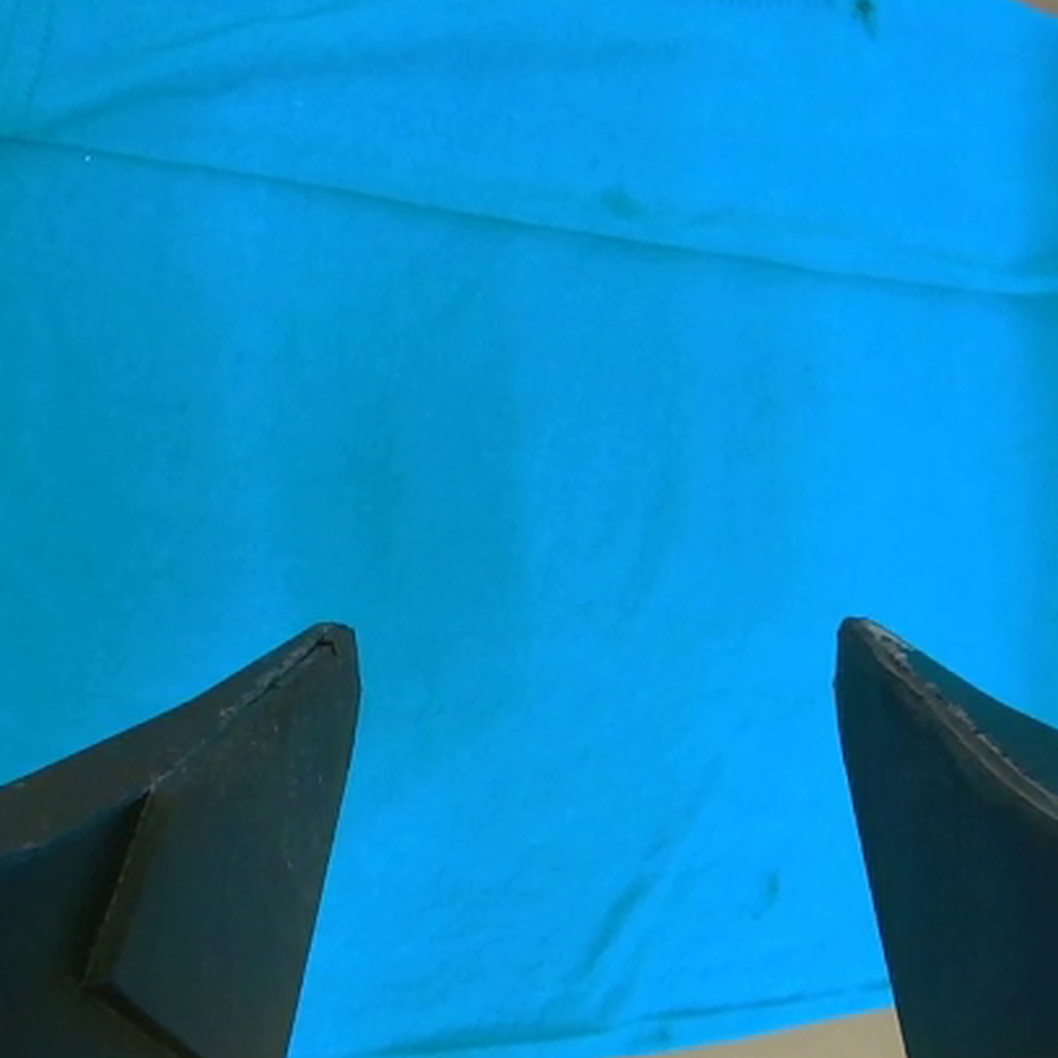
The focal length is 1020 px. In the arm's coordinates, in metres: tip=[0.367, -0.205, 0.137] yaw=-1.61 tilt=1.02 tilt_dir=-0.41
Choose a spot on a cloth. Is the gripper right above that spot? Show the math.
Cloth: pixel (592, 296)
Going straight down, the gripper lands at: (359, 614)
Error right in the picture ≈ 0.063 m
Error up in the picture ≈ 0.087 m
Picture right, in the arm's axes = (cos(yaw), sin(yaw)) = (cos(-1.61), sin(-1.61)) = (-0.039, -0.999)
Picture up, in the arm's axes = (-sin(yaw), cos(yaw)) = (0.999, -0.039)
Move = error right × picture right + error up × picture up = 0.063 × (-0.039, -0.999) + 0.087 × (0.999, -0.039) = (0.084, -0.066) m
New position = tip + move = (0.367, -0.205) + (0.084, -0.066) = (0.451, -0.271) m
Length of the move = √(0.084² + (-0.066)²) = 0.107 m
Lined up (within 0.02 m)? 0.107 ≥ 0.02, so no
